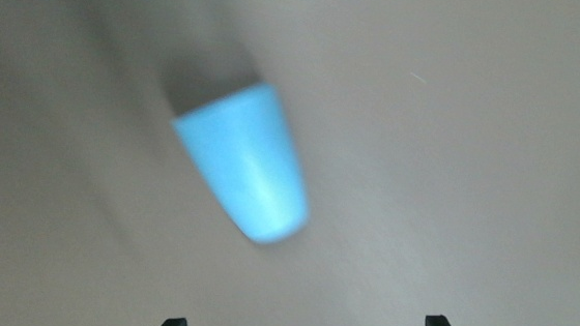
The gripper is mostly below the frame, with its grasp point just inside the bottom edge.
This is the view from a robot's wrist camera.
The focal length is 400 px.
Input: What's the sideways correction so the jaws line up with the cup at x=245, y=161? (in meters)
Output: 0.050 m left
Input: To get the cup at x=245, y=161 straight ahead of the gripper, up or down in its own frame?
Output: up
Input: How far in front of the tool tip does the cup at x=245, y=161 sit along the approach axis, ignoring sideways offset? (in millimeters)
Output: 127 mm
